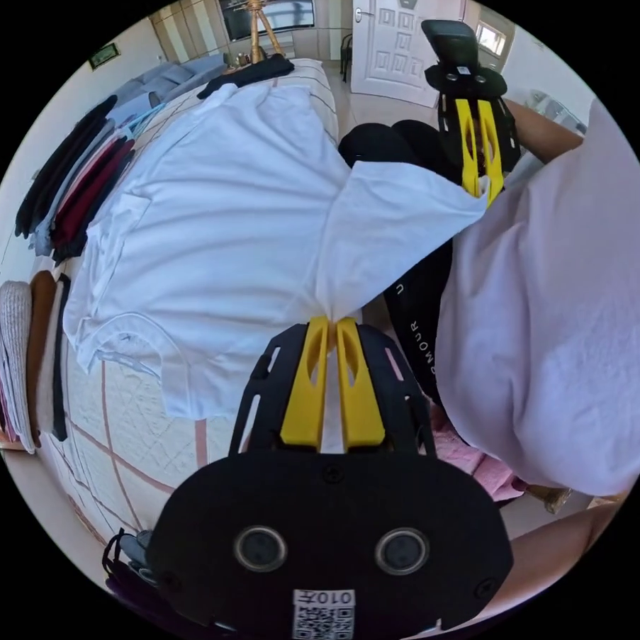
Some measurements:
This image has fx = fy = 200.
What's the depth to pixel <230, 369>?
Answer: roughly 7 inches
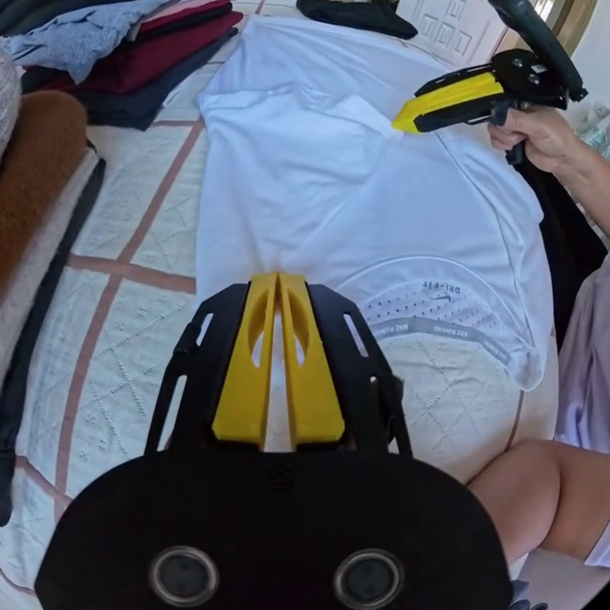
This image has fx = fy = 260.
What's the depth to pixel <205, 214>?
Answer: roughly 8 inches
